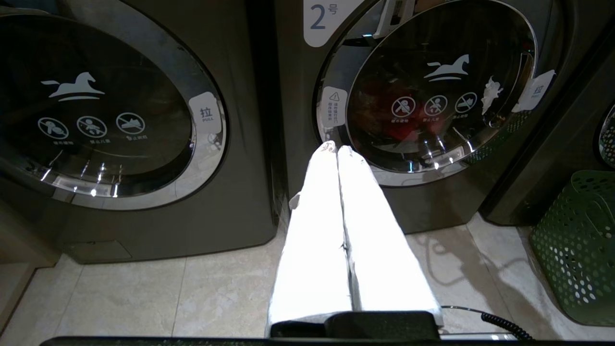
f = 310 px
Which object lies further away from the lens, the basket near (576, 249) or the surface at (338, 105)? Return JSON.
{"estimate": "basket near (576, 249)"}
Is the surface at (148, 65) or is the floor tiles near (144, 298) the farther one from the camera? Return JSON.
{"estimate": "floor tiles near (144, 298)"}
Find the distance between the basket near (576, 249) and the floor tiles near (144, 298). (in millimetres) Return JSON.
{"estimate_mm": 1277}
Which has the larger depth value, the surface at (188, 273) or the surface at (146, 199)? Return JSON.
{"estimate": "surface at (188, 273)"}
How far does the camera sit from the surface at (438, 71)? (in millimetres) Return JSON.
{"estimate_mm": 654}
What's the as-the-crow-flies distance from the surface at (30, 259) to the surface at (148, 65)? (in millimetres) Return JSON.
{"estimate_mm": 881}
distance from camera to the surface at (30, 259)? (in millimetres) Return JSON.
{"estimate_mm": 1012}
What is the depth value of the surface at (546, 31)? (in millimetres) Return JSON.
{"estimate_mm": 613}
